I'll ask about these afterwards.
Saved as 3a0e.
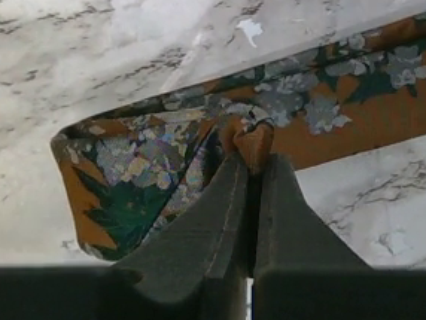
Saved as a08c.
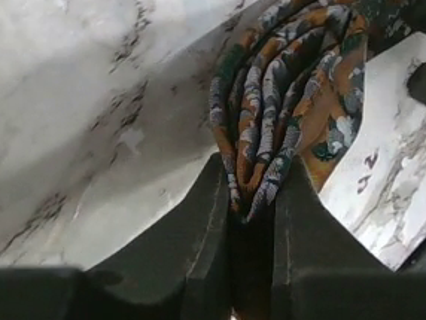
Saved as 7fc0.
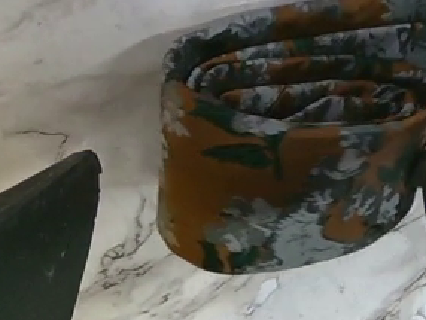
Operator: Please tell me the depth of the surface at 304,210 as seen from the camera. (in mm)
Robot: 159 mm
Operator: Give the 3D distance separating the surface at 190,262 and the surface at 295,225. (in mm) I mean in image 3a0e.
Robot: 22 mm
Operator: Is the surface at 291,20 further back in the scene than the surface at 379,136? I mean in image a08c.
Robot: No
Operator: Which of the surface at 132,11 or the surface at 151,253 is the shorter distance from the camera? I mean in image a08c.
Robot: The surface at 151,253
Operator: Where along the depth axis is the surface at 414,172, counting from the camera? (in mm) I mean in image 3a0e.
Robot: 204 mm
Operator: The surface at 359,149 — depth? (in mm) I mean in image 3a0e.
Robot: 189 mm
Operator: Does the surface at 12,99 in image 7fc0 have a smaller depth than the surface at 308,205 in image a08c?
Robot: No
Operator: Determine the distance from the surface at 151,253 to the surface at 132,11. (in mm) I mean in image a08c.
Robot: 79 mm
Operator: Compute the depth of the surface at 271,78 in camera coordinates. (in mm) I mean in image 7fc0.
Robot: 184 mm
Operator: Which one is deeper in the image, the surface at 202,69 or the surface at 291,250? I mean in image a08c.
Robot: The surface at 202,69
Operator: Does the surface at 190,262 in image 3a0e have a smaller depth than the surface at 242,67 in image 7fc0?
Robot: Yes
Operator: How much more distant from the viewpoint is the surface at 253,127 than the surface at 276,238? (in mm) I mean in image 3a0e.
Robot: 54 mm
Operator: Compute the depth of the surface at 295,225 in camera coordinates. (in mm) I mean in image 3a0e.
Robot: 97 mm
